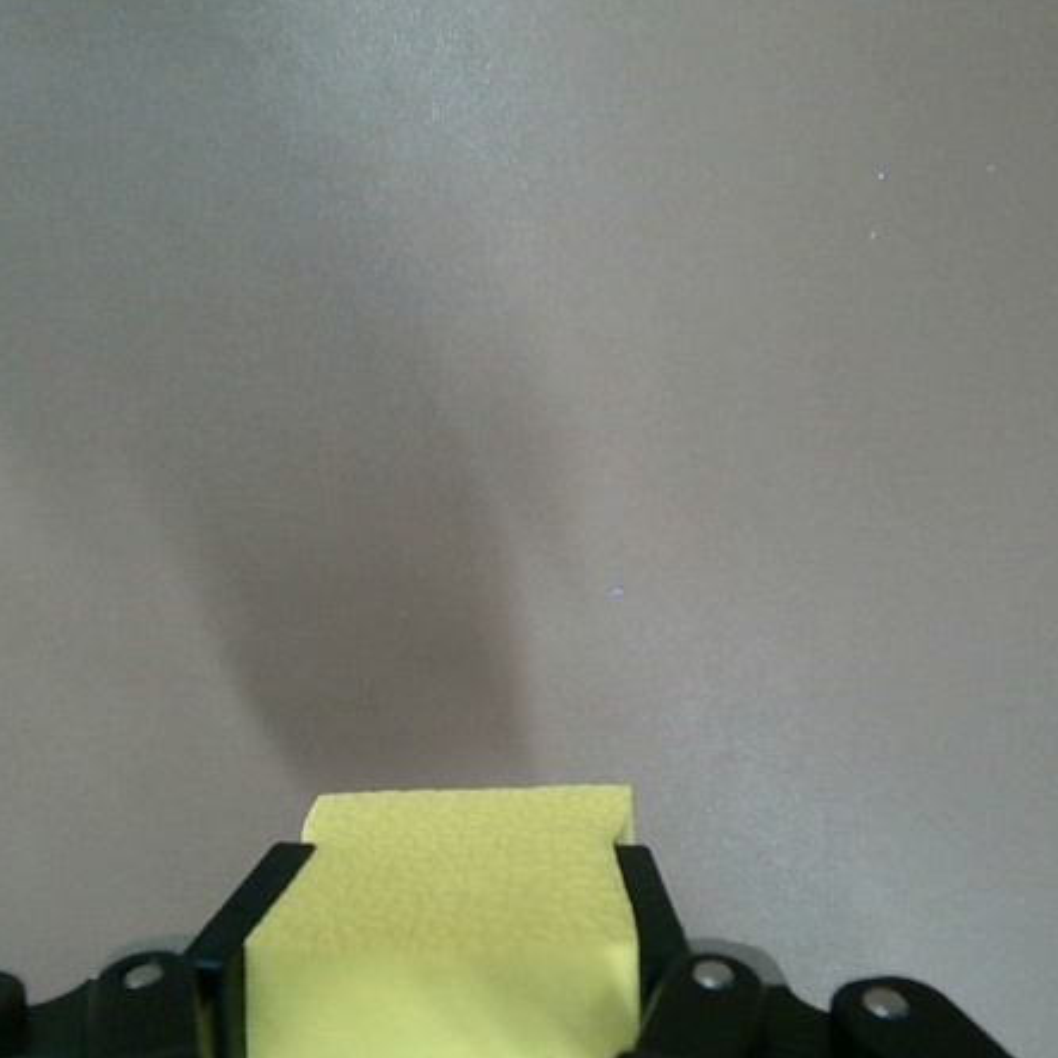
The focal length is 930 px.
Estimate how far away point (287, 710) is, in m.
0.26
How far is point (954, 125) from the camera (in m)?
0.24
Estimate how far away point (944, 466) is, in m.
0.25
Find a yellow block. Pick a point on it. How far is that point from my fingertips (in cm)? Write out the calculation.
Where the fingertips would meet: at (458, 923), depth ~ 16.4 cm
Yellow block: at (447, 987), depth ~ 12.8 cm
Forward = object depth - fingertip depth = 12.8 - 16.4 = -3.6 cm
Right of the fingertips ~ 0.1 cm
Down from the fingertips ~ -0.5 cm
Distance = sqrt(forward**2 + right**2 + down**2) = sqrt((-3.6)**2 + 0.1**2 + (-0.5)**2) = 3.6 cm
